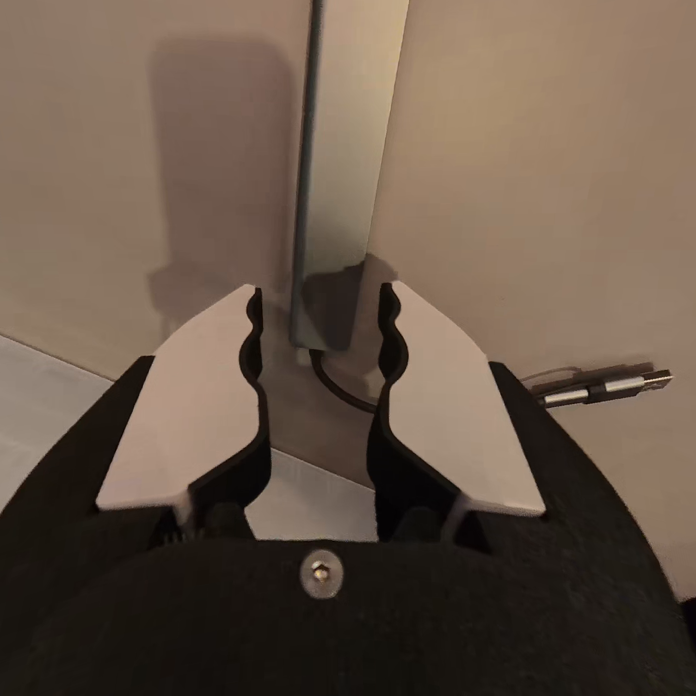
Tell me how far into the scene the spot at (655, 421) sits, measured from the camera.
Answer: 20 centimetres.
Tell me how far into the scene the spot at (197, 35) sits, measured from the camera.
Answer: 11 centimetres.
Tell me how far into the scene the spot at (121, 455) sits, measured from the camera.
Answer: 7 centimetres.
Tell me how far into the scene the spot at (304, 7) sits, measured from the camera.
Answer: 11 centimetres.
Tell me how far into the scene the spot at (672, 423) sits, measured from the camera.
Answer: 20 centimetres.
